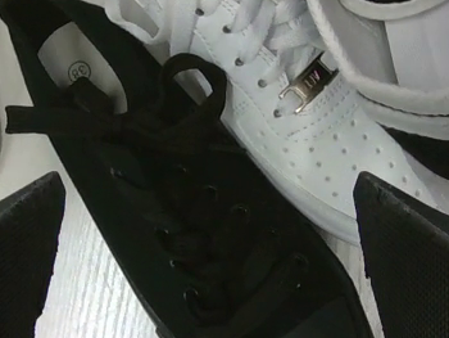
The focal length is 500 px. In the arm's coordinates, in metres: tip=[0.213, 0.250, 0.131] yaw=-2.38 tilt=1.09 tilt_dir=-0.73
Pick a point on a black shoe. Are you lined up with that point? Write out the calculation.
Black shoe: pixel (248, 296)
Where the gripper would land, going straight down: (234, 200)
Gap right in the image ≈ 0.006 m
Gap up in the image ≈ -0.040 m
Image right, in the arm's axes = (cos(yaw), sin(yaw)) = (cos(-2.38), sin(-2.38)) = (-0.724, -0.690)
Image up, in the arm's axes = (-sin(yaw), cos(yaw)) = (0.690, -0.724)
Move = gap right · image right + gap up · image up = 0.006 · (-0.724, -0.690) + (-0.040) · (0.690, -0.724) = (-0.032, 0.025) m
Target = tip + move = (0.213, 0.250) + (-0.032, 0.025) = (0.181, 0.275) m
Distance to move = √((-0.032)² + 0.025²) = 0.041 m
Lined up (within 0.02 m)? 0.041 ≥ 0.02, so no
